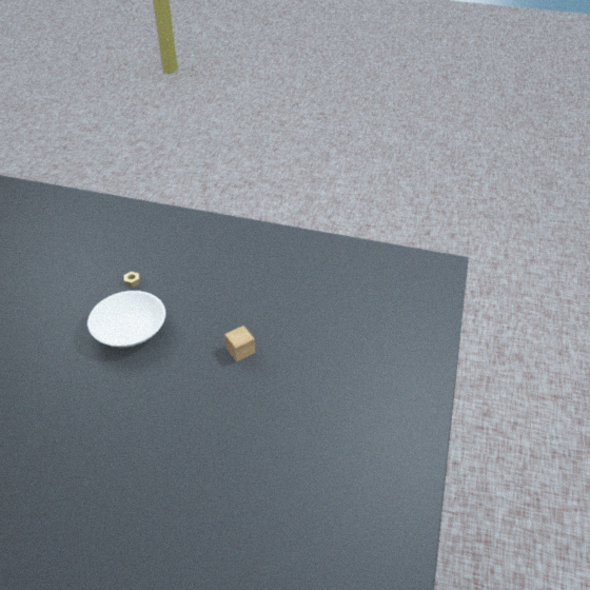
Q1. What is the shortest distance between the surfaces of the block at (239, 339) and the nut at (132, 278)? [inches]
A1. approx. 9.4 inches

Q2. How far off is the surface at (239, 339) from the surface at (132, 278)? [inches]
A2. approx. 11.4 inches

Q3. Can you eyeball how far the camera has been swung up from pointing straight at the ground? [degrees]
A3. approx. 46 degrees

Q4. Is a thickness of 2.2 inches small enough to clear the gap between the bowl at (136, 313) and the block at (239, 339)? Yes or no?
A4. yes

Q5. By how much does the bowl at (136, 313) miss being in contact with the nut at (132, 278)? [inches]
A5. approx. 1.8 inches

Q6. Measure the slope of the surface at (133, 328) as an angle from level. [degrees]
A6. approx. 0 degrees

